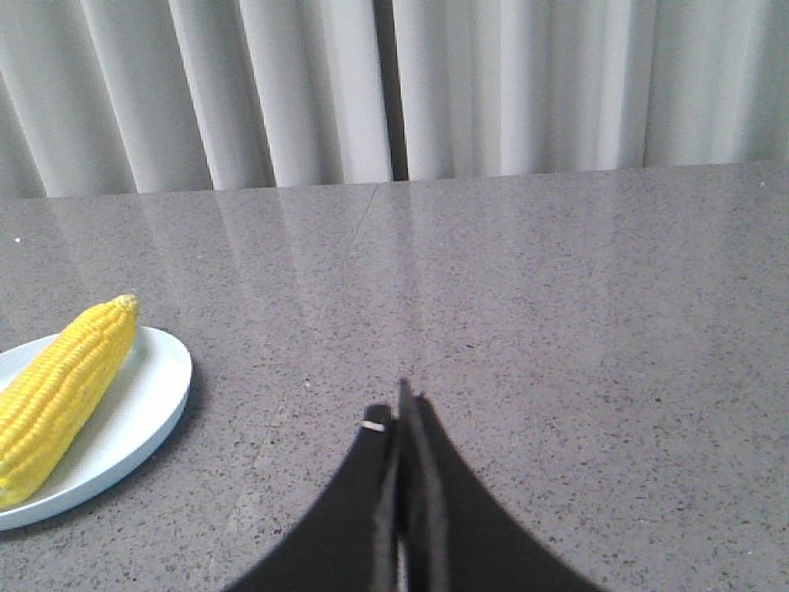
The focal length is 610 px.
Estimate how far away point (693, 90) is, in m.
0.688
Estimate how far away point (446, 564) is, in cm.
6.5
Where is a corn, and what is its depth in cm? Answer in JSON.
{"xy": [47, 403], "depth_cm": 35.8}
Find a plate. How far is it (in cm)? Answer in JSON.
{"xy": [138, 412], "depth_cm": 40.3}
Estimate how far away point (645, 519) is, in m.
0.297
